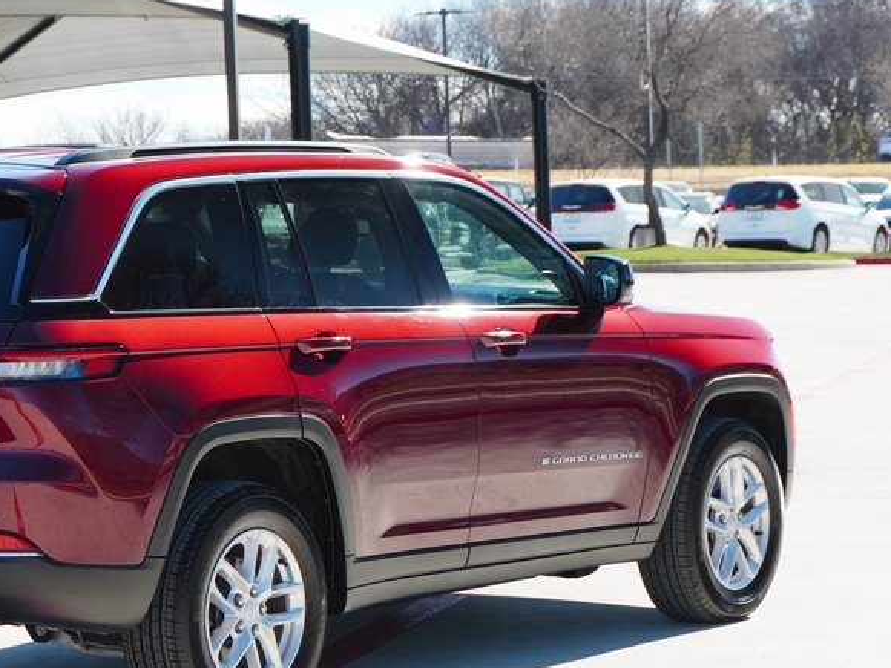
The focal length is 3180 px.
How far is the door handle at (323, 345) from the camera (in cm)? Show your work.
Endpoints: (295, 349), (353, 341)
Physical size: about 17.7 cm
Apparent size = sqrt((353 - 295)^2 + (349 - 341)^2) = 59 px
Distance from the camera = focal length * physical size / apparent size = 3180 * 17.7 / 59 = 954.0 cm
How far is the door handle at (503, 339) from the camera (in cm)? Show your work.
Endpoints: (480, 334), (525, 347)
Physical size: about 15.7 cm
Apparent size = sqrt((525 - 480)^2 + (347 - 334)^2) = 47 px
Distance from the camera = focal length * physical size / apparent size = 3180 * 15.7 / 47 = 1062.3 cm
